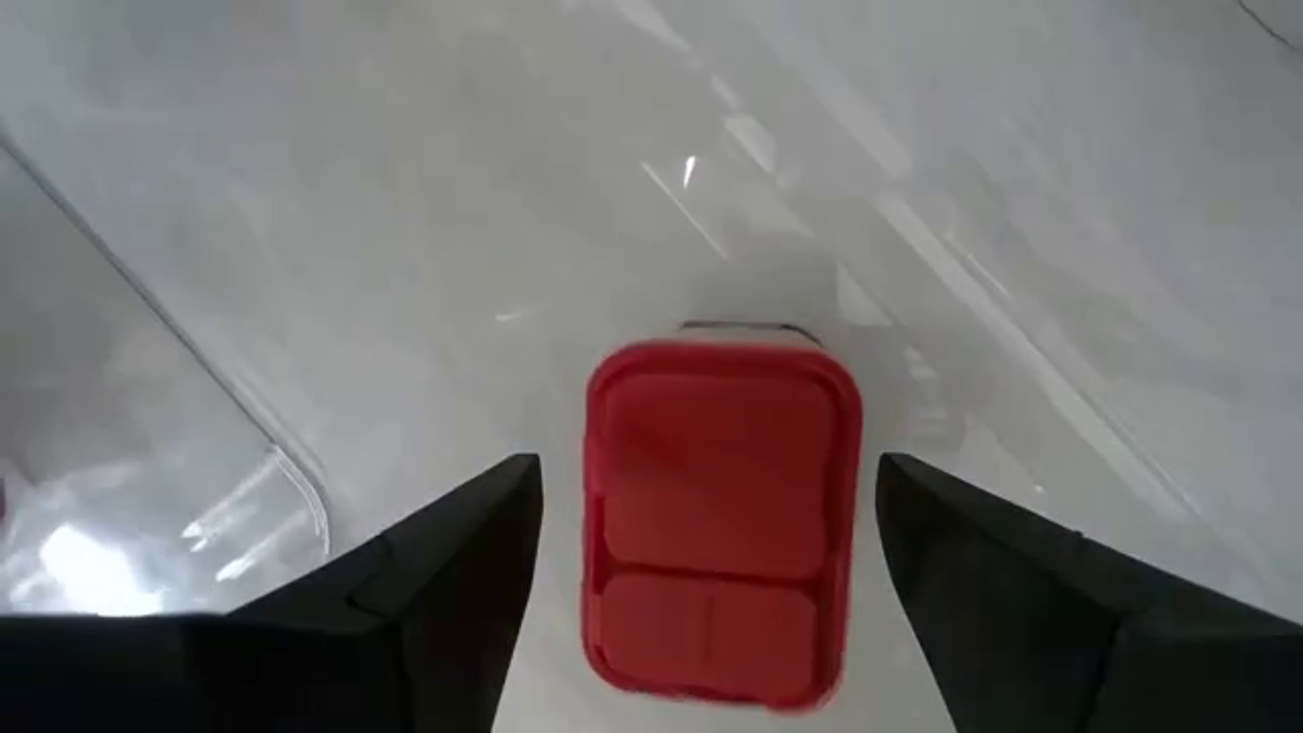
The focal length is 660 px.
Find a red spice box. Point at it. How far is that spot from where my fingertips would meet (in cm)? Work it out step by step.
Where the fingertips would meet: pixel (716, 488), depth ≈ 11.0 cm
Red spice box: pixel (721, 516), depth ≈ 10.9 cm
Ahead = object depth - fingertip depth = 10.9 - 11.0 = -0.1 cm
Right of the fingertips ≈ 0.1 cm
Down from the fingertips ≈ 0.5 cm
Total distance = √(ahead² + right² + down²) = √((-0.1)² + 0.1² + 0.5²) = 0.5 cm
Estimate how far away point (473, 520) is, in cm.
7.9
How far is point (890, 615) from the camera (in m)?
0.19
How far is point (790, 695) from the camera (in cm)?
11.1
